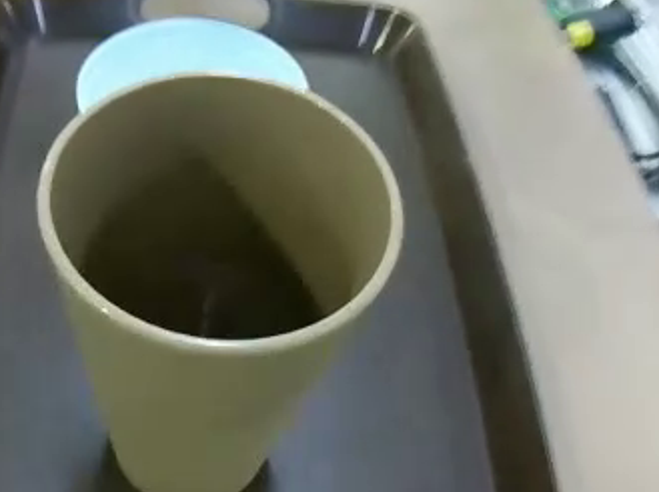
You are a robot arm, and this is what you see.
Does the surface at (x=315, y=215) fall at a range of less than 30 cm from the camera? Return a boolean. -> true
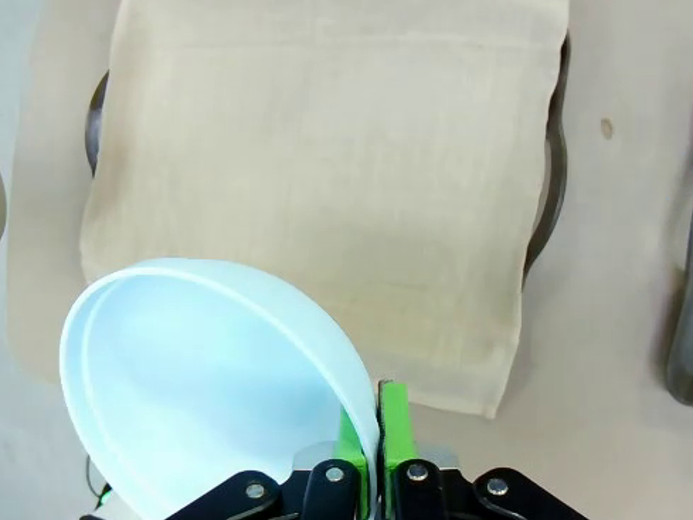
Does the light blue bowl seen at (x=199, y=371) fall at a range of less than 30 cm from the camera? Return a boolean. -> true
